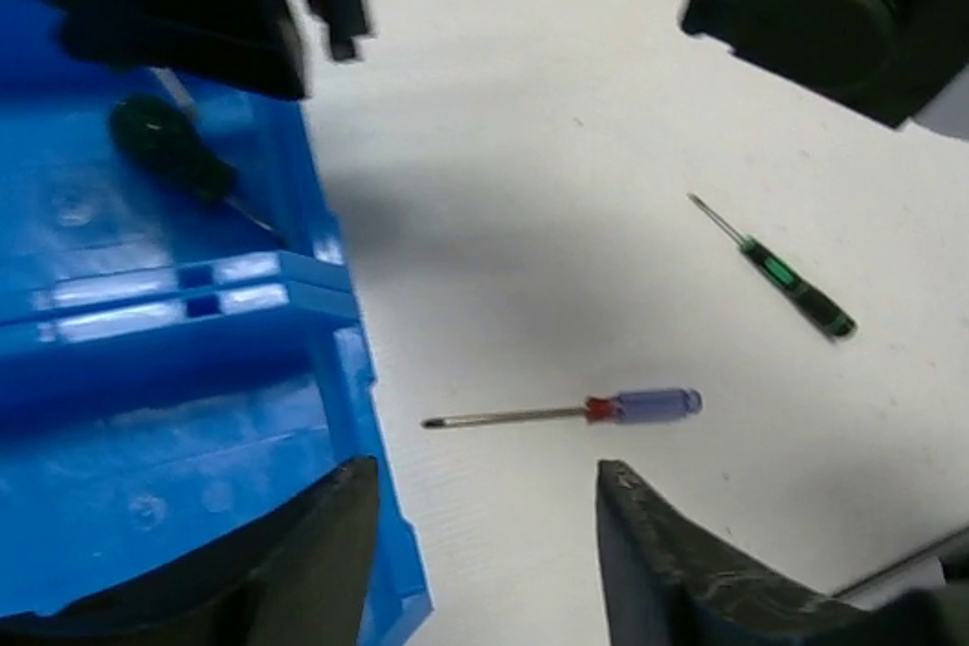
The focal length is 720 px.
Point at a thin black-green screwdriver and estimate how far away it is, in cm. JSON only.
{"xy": [832, 322], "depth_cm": 48.7}
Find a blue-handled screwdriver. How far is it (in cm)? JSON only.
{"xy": [637, 406], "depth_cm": 43.5}
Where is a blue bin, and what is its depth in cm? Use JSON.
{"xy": [155, 373], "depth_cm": 33.2}
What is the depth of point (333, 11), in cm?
22.0
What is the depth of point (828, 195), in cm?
51.5
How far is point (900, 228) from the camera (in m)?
0.537
